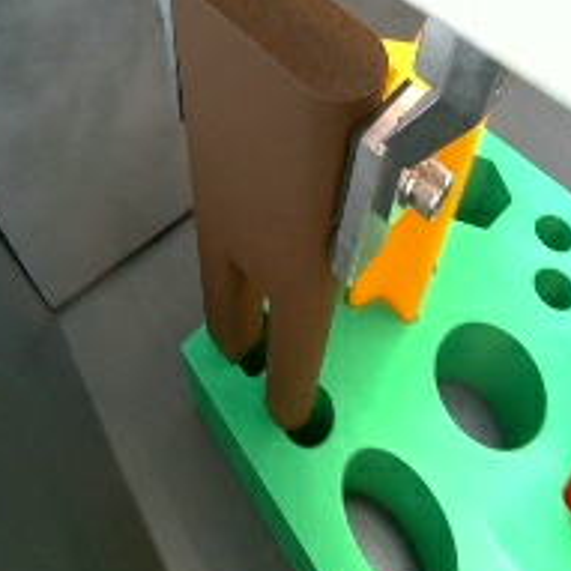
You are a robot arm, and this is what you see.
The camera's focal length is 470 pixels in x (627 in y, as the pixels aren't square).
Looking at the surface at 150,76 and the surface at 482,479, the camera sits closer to the surface at 482,479.
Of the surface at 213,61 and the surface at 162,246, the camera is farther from the surface at 162,246.
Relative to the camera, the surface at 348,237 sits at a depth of 132 mm.
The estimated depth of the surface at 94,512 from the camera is 210 mm.
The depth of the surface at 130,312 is 314 mm.
